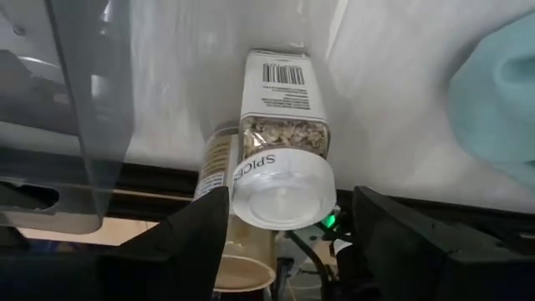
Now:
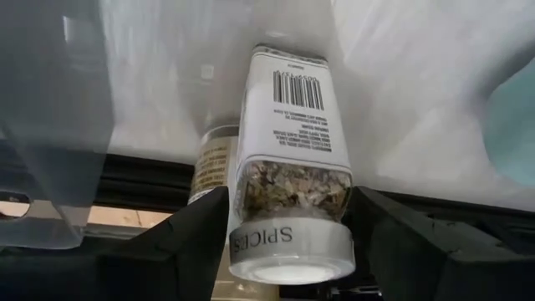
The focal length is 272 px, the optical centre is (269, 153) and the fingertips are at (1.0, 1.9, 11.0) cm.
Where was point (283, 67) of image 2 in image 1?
[272, 60]
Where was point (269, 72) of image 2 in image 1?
[260, 64]
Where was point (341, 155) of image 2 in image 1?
[318, 111]
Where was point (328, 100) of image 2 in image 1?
[309, 79]
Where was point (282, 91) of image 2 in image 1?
[269, 75]
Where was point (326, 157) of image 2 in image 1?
[305, 113]
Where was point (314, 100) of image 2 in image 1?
[297, 79]
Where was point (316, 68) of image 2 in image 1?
[299, 60]
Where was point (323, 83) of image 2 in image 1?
[304, 69]
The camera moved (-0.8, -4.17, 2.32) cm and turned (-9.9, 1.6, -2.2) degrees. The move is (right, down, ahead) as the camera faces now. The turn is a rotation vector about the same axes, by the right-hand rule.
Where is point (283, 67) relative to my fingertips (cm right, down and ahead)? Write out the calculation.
Same point in image 1: (272, 60)
Lens distortion: small
Without the rotation = (272, 60) rotated by (9.9, -1.6, 2.2) degrees = (269, 4)
Shift in y = 4 - 67 = -63 px
Pixels from centre = 4 - 153 = -149 px
Depth = (focal length * move down - pixels from centre * move ahead) / shift = (272 * (-4.17) - (-149) * 2.32) / (-63) = (-1134.24 - (-345.68)) / (-63) = -788.56 / (-63) = 12.5 cm
Right of the camera = (x - centre x) * depth / focal length = (283 - 269) * 12.5 / 272 = 0.6 cm
Down from the camera = (y - centre y) * depth / focal length = (67 - 153) * 12.5 / 272 = -4.0 cm
Offset = (right, down, depth) - fingertips = (0.6, -4.0, 12.5) - (1.0, 1.9, 11.0) = (-0.4, -5.9, 1.5) cm
Between the fingers? no
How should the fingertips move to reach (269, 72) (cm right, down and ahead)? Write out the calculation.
Same point in image 1: (260, 64)
Lens distortion: small
Without the rotation = (260, 64) rotated by (9.9, -1.6, 2.2) degrees = (256, 8)
Shift in y = 8 - 72 = -64 px
Pixels from centre = 8 - 153 = -145 px
Depth = (focal length * move down - pixels from centre * move ahead) / shift = (272 * (-4.17) - (-145) * 2.32) / (-64) = (-1134.24 - (-336.4)) / (-64) = -797.84 / (-64) = 12.5 cm
Right of the camera = (x - centre x) * depth / focal length = (269 - 269) * 12.5 / 272 = 0.0 cm
Down from the camera = (y - centre y) * depth / focal length = (72 - 153) * 12.5 / 272 = -3.7 cm
Offset = (right, down, depth) - fingertips = (0.0, -3.7, 12.5) - (1.0, 1.9, 11.0) = (-1.0, -5.6, 1.5) cm
Between the fingers? no
